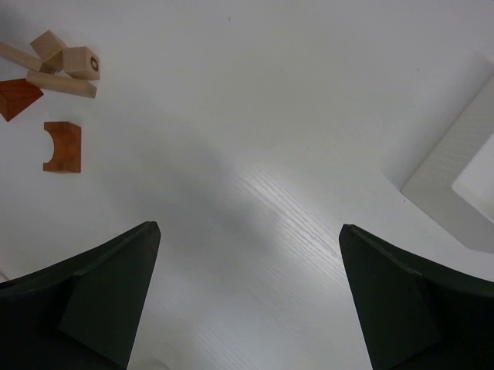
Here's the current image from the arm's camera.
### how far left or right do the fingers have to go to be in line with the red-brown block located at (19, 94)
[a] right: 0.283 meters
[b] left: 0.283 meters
[b] left: 0.283 meters

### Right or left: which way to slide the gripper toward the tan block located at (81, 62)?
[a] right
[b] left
[b] left

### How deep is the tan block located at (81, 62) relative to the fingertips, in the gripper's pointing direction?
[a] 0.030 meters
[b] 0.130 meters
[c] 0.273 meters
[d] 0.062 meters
[c] 0.273 meters

